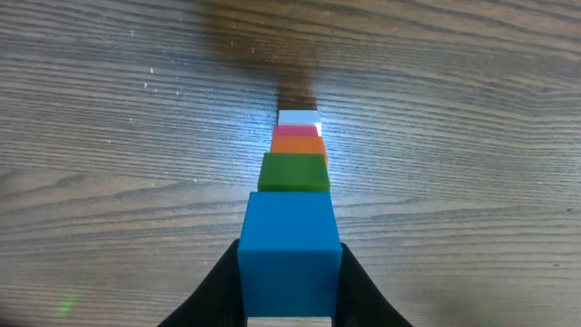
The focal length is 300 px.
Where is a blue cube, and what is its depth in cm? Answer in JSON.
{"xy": [289, 246], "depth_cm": 7.5}
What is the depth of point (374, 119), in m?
0.200
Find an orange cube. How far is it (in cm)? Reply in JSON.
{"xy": [287, 144], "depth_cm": 13.8}
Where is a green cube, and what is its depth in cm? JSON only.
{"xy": [293, 172], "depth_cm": 11.1}
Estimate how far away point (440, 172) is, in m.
0.219
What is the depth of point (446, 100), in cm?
19.5
